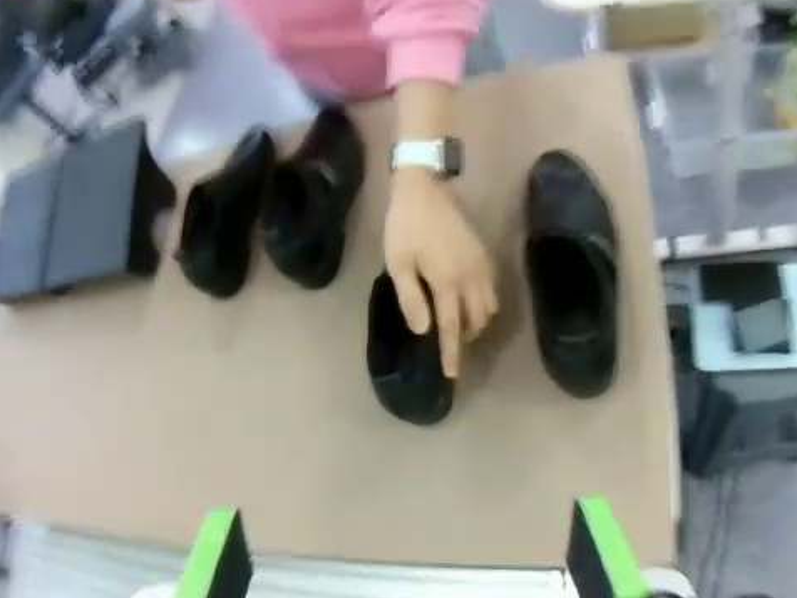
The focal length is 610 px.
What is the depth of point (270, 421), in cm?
67.7
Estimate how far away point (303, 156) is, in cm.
69.9
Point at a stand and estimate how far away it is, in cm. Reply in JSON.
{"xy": [72, 218], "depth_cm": 87.4}
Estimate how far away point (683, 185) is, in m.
1.51
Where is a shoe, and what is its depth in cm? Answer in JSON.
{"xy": [402, 377], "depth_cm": 53.0}
